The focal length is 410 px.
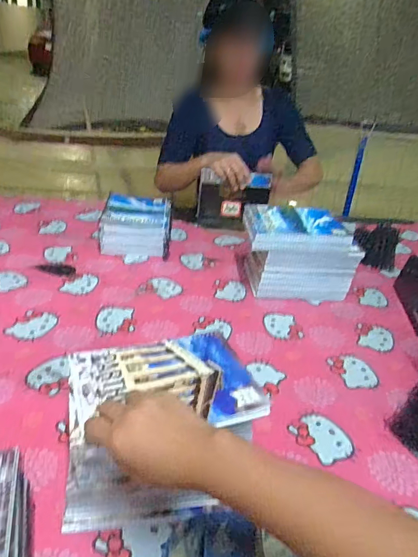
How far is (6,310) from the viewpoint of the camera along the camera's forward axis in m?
0.760

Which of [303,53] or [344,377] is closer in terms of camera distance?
[344,377]

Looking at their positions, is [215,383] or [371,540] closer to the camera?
[371,540]

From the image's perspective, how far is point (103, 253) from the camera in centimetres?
96.8

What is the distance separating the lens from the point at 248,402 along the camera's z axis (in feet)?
1.530

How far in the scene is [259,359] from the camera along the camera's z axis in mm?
707

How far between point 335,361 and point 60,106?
162.5 cm

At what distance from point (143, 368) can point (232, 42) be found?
3.597ft

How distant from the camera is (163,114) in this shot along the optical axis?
1758mm

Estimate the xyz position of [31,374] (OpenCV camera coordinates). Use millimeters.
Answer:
(-271, 147, 626)

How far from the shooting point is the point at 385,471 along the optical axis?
1.760 feet

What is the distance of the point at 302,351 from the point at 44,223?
2.441 feet

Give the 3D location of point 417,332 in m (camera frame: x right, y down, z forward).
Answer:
(0.416, 0.108, 0.817)

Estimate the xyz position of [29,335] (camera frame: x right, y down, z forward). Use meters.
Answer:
(-0.310, 0.099, 0.706)

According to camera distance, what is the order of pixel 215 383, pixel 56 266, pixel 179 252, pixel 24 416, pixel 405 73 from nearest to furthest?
pixel 215 383, pixel 24 416, pixel 56 266, pixel 179 252, pixel 405 73

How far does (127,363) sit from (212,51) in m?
1.085

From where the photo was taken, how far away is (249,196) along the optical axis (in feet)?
3.855

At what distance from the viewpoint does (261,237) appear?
809mm

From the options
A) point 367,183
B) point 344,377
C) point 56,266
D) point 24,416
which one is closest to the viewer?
point 24,416

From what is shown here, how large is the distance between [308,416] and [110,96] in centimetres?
161.9

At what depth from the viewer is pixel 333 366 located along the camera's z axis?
0.711m

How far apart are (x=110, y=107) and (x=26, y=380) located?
4.821 ft

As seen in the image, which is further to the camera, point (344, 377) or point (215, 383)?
point (344, 377)
